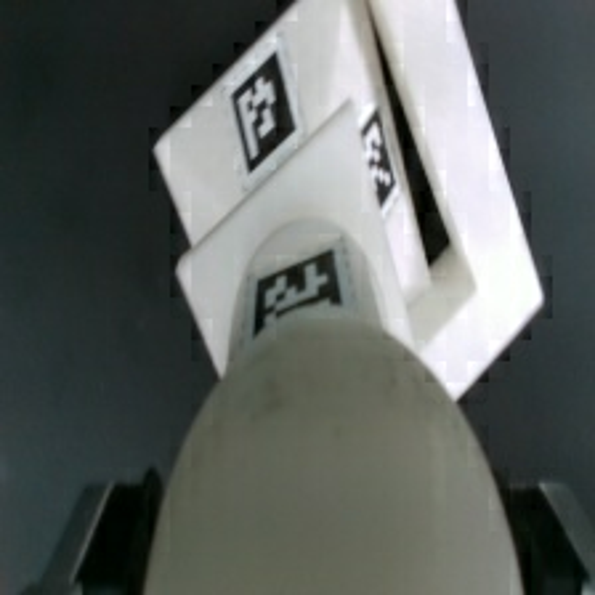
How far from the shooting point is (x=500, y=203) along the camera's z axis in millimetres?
152

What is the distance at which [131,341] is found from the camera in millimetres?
196

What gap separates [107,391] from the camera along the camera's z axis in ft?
0.662

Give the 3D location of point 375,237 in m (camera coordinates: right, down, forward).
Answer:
(0.021, -0.009, 0.119)

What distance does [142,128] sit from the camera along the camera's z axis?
0.174m

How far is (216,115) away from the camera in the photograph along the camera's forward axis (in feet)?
0.529

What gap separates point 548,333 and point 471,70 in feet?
0.331

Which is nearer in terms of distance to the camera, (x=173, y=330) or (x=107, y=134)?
(x=107, y=134)

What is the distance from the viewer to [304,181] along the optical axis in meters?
0.115

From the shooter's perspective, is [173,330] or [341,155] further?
[173,330]

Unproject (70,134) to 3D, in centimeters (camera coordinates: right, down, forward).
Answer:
(-9.6, -3.7, 17.4)

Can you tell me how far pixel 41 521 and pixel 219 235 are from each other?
0.551ft

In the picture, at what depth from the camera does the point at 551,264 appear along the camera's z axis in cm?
19.3

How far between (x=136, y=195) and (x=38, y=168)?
0.133 feet

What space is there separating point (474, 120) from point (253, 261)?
0.084m

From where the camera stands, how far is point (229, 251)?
0.389 ft

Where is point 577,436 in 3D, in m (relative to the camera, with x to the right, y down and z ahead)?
(0.141, 0.042, 0.215)

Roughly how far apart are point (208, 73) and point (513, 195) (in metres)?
0.134

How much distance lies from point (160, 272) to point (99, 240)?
0.027 metres

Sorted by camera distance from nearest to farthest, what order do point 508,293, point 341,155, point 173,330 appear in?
1. point 341,155
2. point 508,293
3. point 173,330

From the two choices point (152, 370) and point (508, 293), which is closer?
point (508, 293)

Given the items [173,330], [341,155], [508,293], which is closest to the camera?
[341,155]

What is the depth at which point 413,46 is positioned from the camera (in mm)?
139
